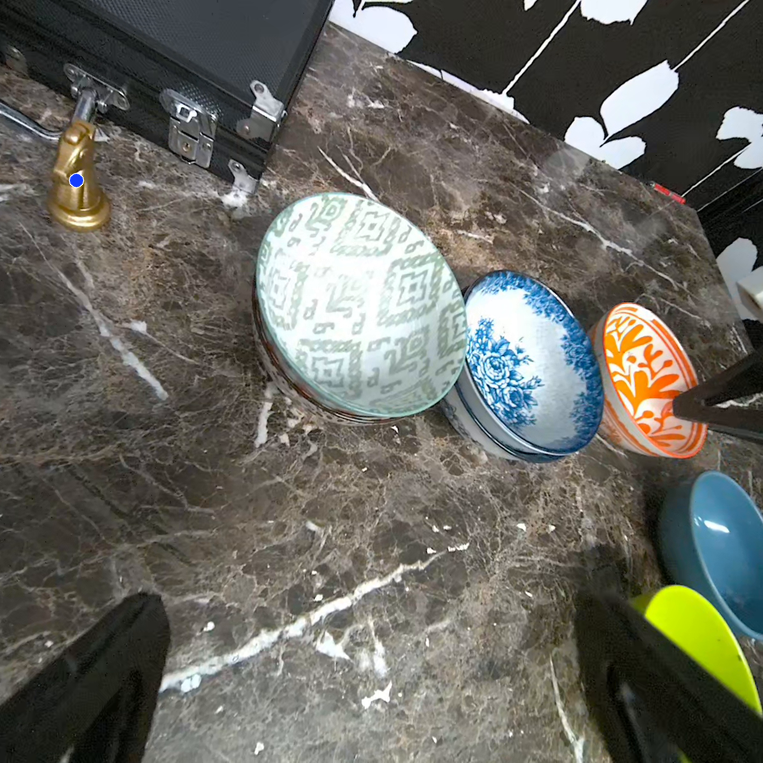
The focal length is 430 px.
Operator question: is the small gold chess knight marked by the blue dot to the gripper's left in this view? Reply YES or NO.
YES
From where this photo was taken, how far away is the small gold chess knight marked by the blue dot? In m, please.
0.216
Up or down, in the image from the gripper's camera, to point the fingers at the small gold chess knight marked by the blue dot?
up
